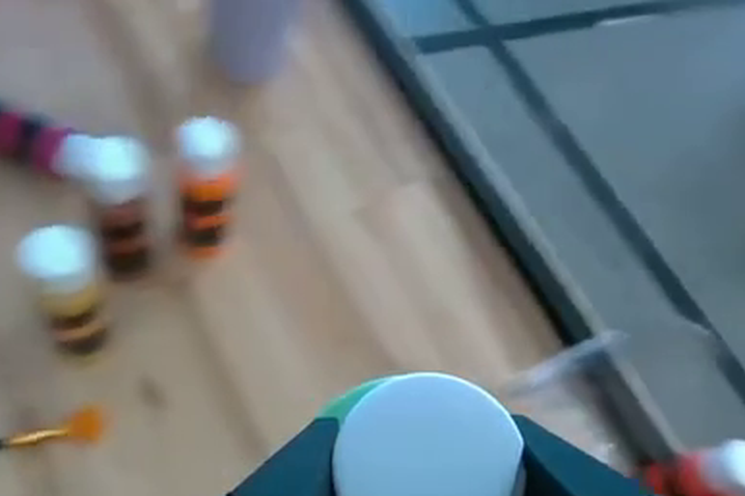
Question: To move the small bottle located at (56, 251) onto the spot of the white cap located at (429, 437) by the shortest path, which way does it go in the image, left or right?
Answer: right

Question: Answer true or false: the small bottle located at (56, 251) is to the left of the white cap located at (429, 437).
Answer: true

